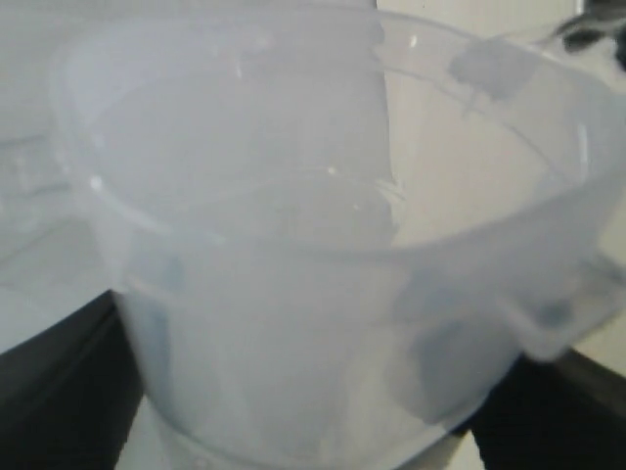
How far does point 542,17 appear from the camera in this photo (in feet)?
0.784

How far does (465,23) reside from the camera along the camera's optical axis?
0.304m

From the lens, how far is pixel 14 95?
0.361 m

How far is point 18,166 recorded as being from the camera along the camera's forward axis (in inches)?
13.38

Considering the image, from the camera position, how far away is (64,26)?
39.6 cm

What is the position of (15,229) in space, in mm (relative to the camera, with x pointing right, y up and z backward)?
(-197, -11, -324)

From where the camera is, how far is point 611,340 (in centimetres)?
19.8

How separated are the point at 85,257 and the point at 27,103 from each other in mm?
129

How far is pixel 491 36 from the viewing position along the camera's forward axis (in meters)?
0.280

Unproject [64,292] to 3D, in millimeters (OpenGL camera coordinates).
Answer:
(-162, -52, -319)

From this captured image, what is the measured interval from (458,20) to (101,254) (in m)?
0.283

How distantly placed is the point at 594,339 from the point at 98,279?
0.290 meters

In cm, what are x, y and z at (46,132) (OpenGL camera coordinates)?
(-19.3, 5.9, -35.5)

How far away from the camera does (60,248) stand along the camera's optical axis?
1.074ft

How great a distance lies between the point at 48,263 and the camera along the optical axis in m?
0.322
